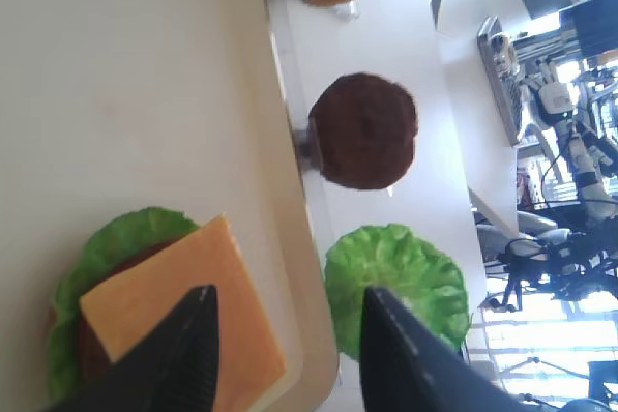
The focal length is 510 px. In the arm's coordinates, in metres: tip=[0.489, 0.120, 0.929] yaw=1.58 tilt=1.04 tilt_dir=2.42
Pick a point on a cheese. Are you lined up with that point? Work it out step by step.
Cheese: at (122, 309)
Where the gripper would land if it went straight down: (9, 336)
Offset right in the image ~ 0.024 m
Offset up in the image ~ 0.010 m
Image right, in the arm's axes = (cos(yaw), sin(yaw)) = (cos(1.58), sin(1.58)) = (-0.009, 1.000)
Image up, in the arm's axes = (-sin(yaw), cos(yaw)) = (-1.000, -0.009)
Move = offset right * image right + offset up * image up = 0.024 * (-0.009, 1.000) + 0.010 * (-1.000, -0.009) = (-0.010, 0.024) m
Target = tip + move = (0.489, 0.120) + (-0.010, 0.024) = (0.479, 0.144) m
Distance to move = sqrt((-0.010)**2 + 0.024**2) = 0.026 m
Lined up (within 0.02 m)? 0.026 >= 0.02, so no
